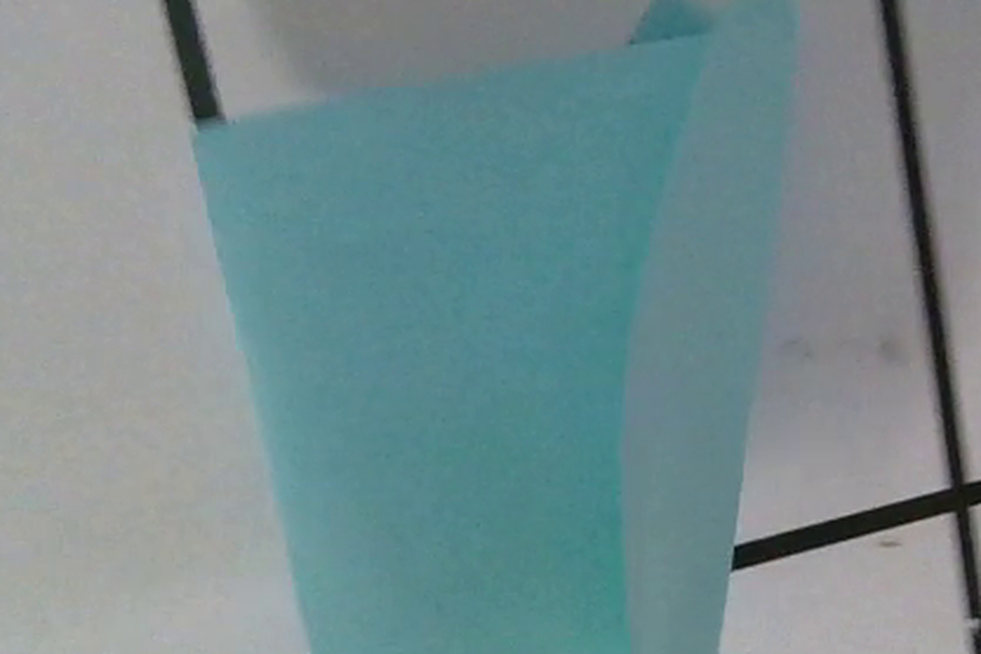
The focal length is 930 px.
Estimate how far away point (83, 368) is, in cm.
12.1
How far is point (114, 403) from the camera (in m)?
0.123
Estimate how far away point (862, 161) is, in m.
0.142
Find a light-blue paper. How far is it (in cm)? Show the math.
Location: (499, 274)
Opposite edges: (268, 449), (761, 336)
Span in the image = √((761 − 268)² + (449 − 336)²) = 506 px
True span ≈ 7.3 cm
Distance from the camera = focal length × true span ÷ span in the image = 930 × 7.3 ÷ 506 = 13.4 cm
